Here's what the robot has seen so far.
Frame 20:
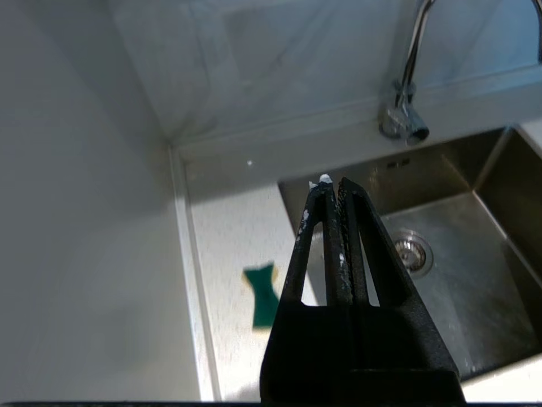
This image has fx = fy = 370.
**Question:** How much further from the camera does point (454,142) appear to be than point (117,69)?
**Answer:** The front-to-back separation from point (117,69) back to point (454,142) is 204 millimeters.

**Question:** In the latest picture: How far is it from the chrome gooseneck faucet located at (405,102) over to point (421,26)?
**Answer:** The distance from the chrome gooseneck faucet located at (405,102) to point (421,26) is 135 millimeters.

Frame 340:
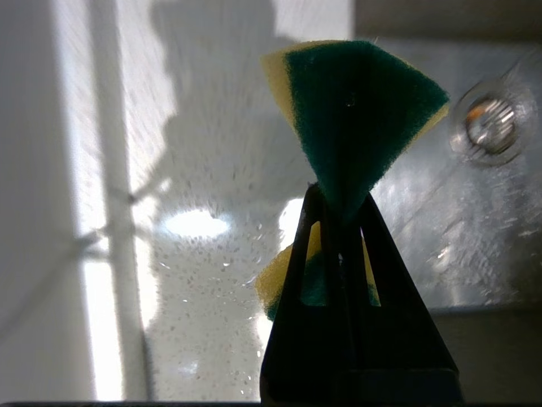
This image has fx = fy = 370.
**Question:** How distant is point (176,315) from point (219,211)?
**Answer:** Taking depth into account, point (219,211) and point (176,315) are 89 millimeters apart.

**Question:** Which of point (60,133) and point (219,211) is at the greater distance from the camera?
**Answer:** Measured from the camera, the farther of point (60,133) and point (219,211) is point (219,211).

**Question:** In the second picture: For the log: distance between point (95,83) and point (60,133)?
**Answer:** The straight-line distance between point (95,83) and point (60,133) is 39 millimeters.

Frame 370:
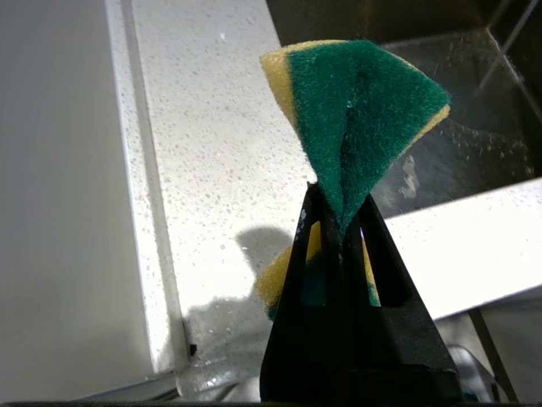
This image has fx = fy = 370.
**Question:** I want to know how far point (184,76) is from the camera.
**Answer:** The camera sees point (184,76) at a depth of 397 millimeters.

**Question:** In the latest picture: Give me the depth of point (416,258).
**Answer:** Relative to the camera, point (416,258) sits at a depth of 336 millimeters.

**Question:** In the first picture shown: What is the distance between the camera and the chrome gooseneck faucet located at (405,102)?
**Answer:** In camera coordinates, the chrome gooseneck faucet located at (405,102) has a depth of 652 millimeters.

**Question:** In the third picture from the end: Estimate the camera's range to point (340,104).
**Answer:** In camera coordinates, point (340,104) has a depth of 691 millimeters.

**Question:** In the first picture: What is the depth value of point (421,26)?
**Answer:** The photo places point (421,26) at a depth of 554 millimeters.

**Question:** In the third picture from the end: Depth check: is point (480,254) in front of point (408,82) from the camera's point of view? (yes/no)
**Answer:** no

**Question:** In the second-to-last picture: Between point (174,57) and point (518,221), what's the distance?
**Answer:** distance from point (174,57) to point (518,221) is roughly 535 millimeters

